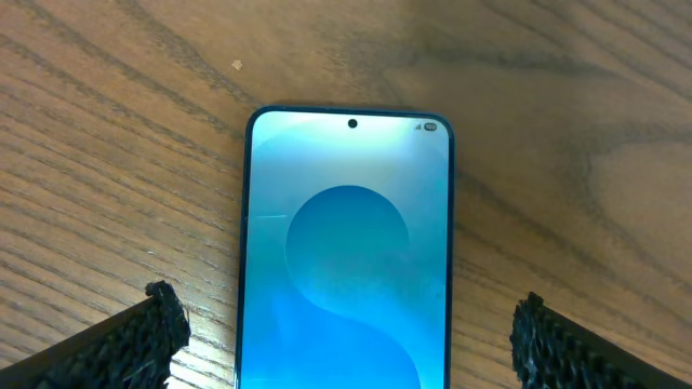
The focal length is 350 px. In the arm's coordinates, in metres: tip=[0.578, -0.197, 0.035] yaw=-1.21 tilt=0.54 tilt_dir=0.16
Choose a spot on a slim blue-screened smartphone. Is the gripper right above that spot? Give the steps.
Slim blue-screened smartphone: pixel (344, 291)
Going straight down, the gripper lands at: (335, 295)
Gap right in the picture ≈ 0.003 m
Gap up in the picture ≈ 0.002 m
Picture right, in the arm's axes = (cos(yaw), sin(yaw)) = (cos(-1.21), sin(-1.21)) = (0.353, -0.936)
Picture up, in the arm's axes = (-sin(yaw), cos(yaw)) = (0.936, 0.353)
Move = gap right × picture right + gap up × picture up = 0.003 × (0.353, -0.936) + 0.002 × (0.936, 0.353) = (0.003, -0.002) m
New position = tip + move = (0.578, -0.197) + (0.003, -0.002) = (0.581, -0.199) m
Distance to move = √(0.003² + (-0.002)²) = 0.004 m
Lined up (within 0.02 m)? 0.004 < 0.02, so yes
